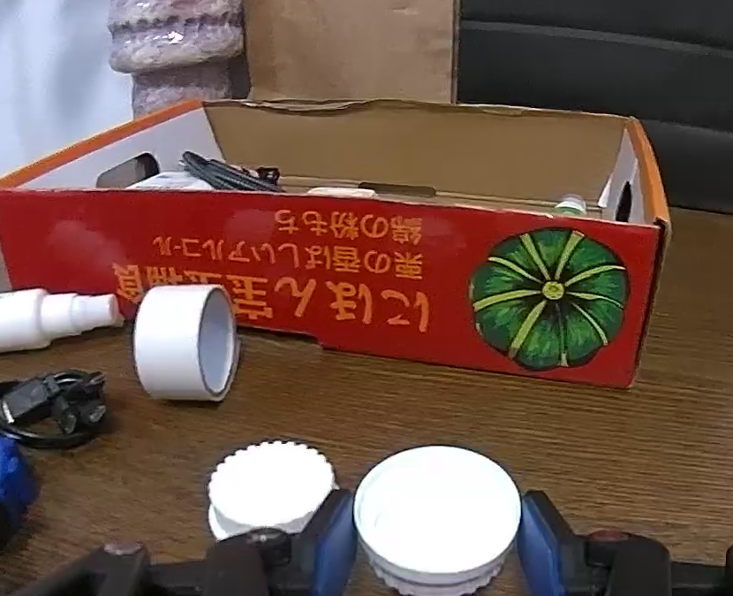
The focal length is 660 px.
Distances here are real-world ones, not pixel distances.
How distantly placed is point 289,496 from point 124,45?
1.687 feet

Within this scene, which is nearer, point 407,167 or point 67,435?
point 67,435

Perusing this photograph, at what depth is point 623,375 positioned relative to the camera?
0.800 feet

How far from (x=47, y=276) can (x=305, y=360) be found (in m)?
0.155

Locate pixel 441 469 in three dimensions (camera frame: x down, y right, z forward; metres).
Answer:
(0.039, 0.017, 0.145)

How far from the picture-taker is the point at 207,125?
502mm

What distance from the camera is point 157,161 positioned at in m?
0.446

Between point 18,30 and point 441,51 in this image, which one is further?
point 18,30

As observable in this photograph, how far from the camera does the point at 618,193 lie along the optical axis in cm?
36.9

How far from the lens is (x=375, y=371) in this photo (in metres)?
0.268

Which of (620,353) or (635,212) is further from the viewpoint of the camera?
(635,212)

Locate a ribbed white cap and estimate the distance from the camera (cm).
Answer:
(436, 522), 13.2 cm

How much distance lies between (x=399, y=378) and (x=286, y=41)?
41.9cm

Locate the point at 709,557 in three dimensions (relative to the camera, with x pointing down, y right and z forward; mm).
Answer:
(78, 102, 167)

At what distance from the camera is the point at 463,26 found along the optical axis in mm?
467

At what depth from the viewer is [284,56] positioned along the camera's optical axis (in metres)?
0.580

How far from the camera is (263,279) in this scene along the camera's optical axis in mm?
276

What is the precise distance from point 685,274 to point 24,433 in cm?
34.6
